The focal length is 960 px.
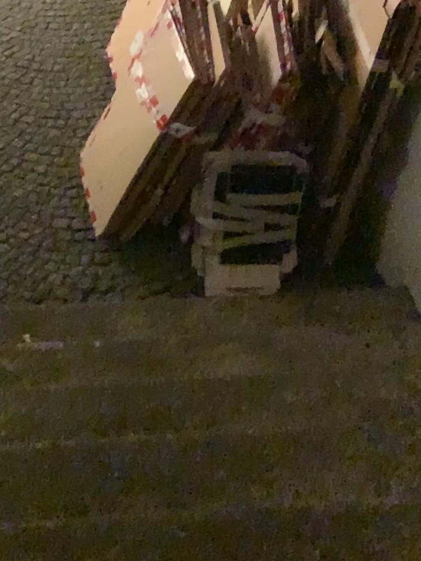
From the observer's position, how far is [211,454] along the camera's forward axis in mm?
2569

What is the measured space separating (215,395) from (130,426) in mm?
308

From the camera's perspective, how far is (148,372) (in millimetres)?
3082

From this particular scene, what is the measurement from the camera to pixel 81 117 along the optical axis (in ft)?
15.1

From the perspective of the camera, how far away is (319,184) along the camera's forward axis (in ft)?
12.6

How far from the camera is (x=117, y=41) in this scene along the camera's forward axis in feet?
13.3

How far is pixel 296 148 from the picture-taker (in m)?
3.78

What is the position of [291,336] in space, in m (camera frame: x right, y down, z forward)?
(0.28, 0.19, 3.32)

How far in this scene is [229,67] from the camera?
142 inches

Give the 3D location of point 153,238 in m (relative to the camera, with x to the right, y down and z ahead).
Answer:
(-0.25, -0.18, 4.07)

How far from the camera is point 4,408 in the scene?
2.82m

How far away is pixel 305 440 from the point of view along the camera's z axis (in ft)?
8.61

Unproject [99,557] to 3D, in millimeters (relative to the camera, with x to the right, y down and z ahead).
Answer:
(-250, 616, 2164)
